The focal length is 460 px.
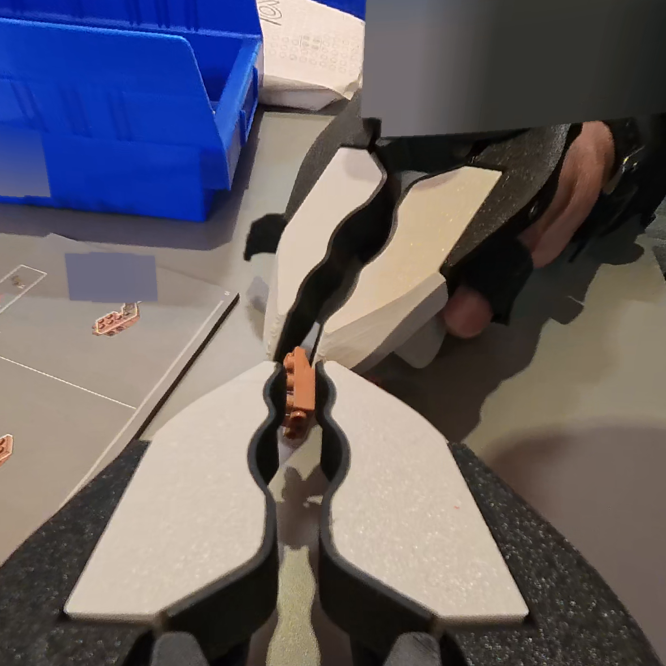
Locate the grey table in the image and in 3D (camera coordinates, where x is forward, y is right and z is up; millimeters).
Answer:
[553,449], at (215, 103, -57)

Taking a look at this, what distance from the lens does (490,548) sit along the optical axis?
2.73 inches

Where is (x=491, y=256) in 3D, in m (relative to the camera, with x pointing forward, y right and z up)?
(0.170, 0.055, 0.025)

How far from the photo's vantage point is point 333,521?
0.237ft

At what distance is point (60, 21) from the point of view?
40.2cm

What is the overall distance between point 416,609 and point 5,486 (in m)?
0.176

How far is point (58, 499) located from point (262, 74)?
0.379m

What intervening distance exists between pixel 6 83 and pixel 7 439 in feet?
0.610

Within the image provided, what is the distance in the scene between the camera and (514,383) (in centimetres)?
24.2

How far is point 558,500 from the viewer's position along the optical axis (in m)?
0.196

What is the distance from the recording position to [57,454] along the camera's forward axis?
0.177 m

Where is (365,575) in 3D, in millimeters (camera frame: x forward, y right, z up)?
(63, 5, -36)

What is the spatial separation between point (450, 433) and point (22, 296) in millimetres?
234

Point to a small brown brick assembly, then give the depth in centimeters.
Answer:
[300, 393], 13.3 centimeters

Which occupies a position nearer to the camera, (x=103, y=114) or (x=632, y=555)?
(x=632, y=555)

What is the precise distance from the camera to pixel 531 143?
0.536ft

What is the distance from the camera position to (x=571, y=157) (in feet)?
0.693
